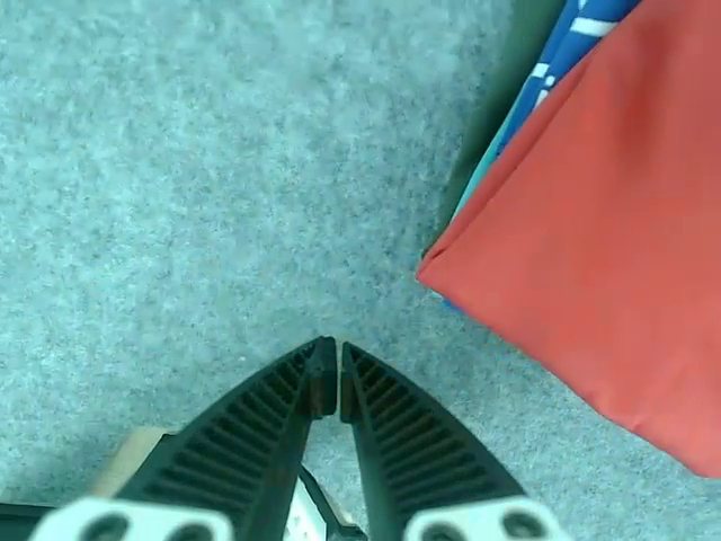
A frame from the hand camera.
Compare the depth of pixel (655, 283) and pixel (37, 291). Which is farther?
pixel (37, 291)
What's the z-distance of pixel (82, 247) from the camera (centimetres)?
22.9 centimeters
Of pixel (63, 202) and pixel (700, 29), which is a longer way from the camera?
pixel (63, 202)
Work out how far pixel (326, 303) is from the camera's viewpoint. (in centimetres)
24.3 centimeters
